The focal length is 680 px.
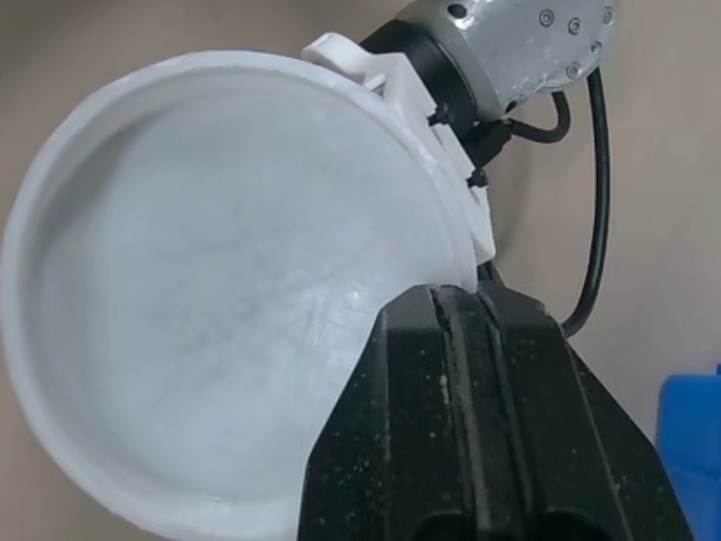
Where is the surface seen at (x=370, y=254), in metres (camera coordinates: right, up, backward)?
(0.002, 0.003, -0.112)

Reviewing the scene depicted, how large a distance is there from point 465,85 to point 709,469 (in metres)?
0.234

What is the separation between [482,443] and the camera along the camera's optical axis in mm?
63

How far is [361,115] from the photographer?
0.336 feet

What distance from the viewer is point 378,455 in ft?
0.208

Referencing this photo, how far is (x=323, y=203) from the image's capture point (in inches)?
4.34

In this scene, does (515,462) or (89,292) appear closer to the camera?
(515,462)

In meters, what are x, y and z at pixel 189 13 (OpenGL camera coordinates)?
(-0.063, 0.095, -0.247)

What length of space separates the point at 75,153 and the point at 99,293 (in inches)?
0.89

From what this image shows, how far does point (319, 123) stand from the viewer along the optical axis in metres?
0.104

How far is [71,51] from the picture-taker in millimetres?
229

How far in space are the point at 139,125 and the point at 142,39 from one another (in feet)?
0.519

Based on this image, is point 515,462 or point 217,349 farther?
point 217,349

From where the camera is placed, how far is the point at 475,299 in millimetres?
84

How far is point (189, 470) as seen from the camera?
10.8 centimetres

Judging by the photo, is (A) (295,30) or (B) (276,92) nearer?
(B) (276,92)

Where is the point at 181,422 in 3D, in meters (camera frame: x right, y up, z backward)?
(-0.028, -0.024, -0.110)

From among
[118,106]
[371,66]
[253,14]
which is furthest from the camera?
[253,14]

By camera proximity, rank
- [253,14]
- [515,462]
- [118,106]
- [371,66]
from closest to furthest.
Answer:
1. [515,462]
2. [118,106]
3. [371,66]
4. [253,14]

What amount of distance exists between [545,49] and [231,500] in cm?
17.1

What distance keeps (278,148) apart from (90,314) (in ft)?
0.127

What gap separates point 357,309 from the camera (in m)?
0.113
